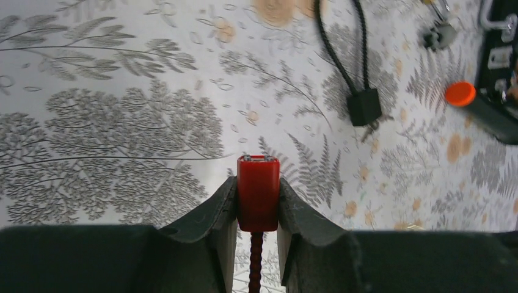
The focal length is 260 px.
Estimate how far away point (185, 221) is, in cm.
8.4
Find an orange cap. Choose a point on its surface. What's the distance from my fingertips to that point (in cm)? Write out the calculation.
Where the fingertips would meet: at (256, 182), depth ≈ 14.9 cm
Orange cap: at (461, 91), depth ≈ 35.0 cm
Forward = object depth − fingertip depth = 35.0 − 14.9 = 20.1 cm
Right of the fingertips ≈ 27.3 cm
Down from the fingertips ≈ -9.6 cm
Total distance = √(forward² + right² + down²) = √(20.1² + 27.3² + (-9.6)²) = 35.2 cm
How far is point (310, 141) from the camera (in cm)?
24.7
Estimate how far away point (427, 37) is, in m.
0.312
